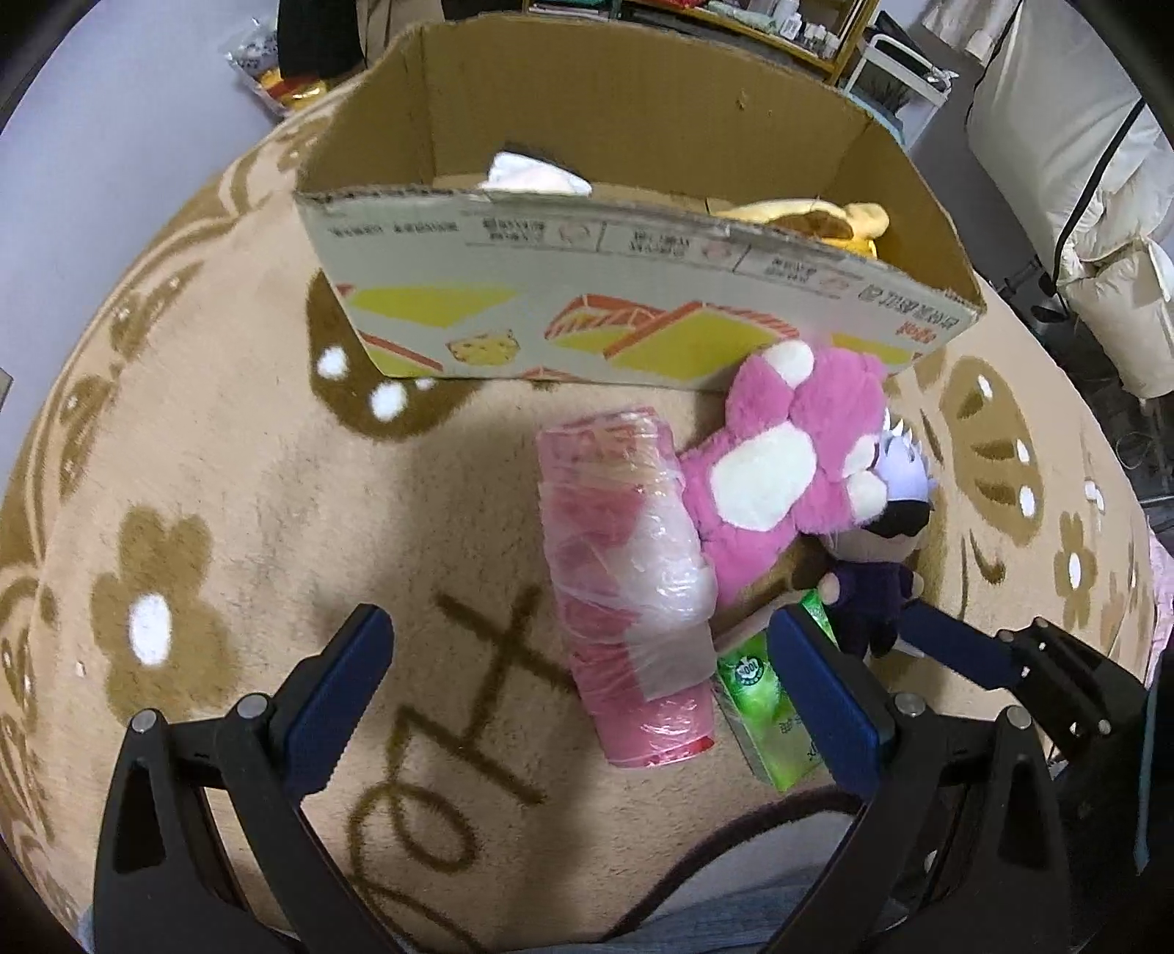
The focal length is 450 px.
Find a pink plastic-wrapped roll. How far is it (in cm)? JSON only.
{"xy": [633, 581], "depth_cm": 14.5}
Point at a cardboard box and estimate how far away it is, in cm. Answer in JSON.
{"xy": [625, 286], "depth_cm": 12.8}
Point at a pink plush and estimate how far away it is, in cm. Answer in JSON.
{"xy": [789, 461], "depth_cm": 15.1}
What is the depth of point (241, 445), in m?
0.166
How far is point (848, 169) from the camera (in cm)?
18.2
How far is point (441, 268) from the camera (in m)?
0.116
